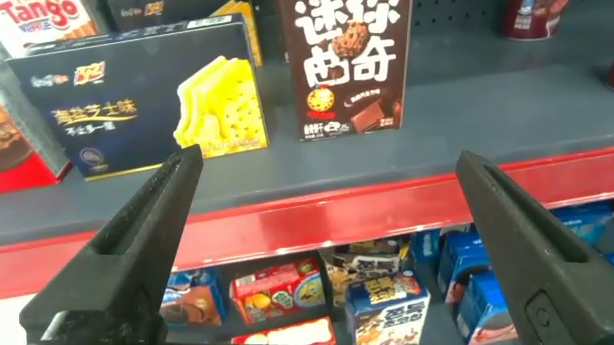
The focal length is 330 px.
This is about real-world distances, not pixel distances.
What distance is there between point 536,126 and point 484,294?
0.288 metres

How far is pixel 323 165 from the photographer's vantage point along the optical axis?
0.880 ft

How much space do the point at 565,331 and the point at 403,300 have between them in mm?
401

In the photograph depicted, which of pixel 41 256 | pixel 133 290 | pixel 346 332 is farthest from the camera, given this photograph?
pixel 346 332

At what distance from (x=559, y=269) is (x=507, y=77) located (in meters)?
0.352

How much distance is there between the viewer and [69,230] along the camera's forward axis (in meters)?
0.238

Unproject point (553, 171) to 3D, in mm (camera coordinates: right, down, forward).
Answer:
(189, -1, 257)

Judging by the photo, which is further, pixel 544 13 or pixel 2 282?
pixel 544 13

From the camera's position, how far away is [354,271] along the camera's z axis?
1.741ft

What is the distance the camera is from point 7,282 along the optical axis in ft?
0.764

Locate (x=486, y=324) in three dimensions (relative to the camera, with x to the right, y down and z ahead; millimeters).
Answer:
(265, 225, 490)

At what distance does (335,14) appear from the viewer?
0.766 feet

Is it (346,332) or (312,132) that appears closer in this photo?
(312,132)

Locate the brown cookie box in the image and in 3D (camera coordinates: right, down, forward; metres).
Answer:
[348, 59], at (0.031, -0.086, 0.254)

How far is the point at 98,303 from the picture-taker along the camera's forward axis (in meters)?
0.065

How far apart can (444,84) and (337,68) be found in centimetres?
16.3

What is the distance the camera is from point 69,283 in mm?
69

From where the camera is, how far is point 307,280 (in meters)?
0.553
